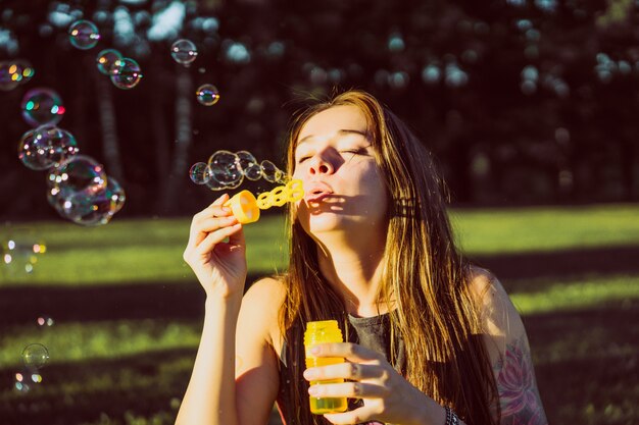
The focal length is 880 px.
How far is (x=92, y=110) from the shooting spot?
21469 millimetres

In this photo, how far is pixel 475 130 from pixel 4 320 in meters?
20.9

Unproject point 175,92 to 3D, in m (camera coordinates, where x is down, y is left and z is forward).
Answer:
(-3.00, 3.59, 21.98)

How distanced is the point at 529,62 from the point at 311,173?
70.3ft

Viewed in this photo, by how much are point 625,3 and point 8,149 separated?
574 inches

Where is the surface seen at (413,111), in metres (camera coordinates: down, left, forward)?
(-2.84, -2.65, 24.78)

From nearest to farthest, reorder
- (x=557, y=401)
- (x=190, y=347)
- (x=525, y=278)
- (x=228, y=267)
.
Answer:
(x=228, y=267)
(x=557, y=401)
(x=190, y=347)
(x=525, y=278)

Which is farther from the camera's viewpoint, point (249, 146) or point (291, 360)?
point (249, 146)

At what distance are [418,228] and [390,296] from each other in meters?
0.18

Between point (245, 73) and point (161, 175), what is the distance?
10.7 feet

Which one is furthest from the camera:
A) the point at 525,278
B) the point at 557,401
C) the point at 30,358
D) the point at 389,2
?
the point at 389,2

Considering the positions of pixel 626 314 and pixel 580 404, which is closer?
pixel 580 404

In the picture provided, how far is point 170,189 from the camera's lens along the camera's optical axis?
63.0 feet

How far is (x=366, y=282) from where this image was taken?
215 centimetres

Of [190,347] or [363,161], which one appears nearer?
[363,161]

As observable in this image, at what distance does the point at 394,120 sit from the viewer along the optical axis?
2170 mm

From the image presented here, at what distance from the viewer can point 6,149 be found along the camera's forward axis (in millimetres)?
21156

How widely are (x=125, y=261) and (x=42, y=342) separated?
3.93 meters

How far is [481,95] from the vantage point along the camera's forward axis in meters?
24.5

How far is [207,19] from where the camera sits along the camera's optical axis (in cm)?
1797

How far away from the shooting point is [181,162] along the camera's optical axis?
2006 centimetres

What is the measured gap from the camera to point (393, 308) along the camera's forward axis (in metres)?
2.11

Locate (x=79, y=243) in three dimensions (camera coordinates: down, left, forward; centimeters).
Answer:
(38, 295, 1084)
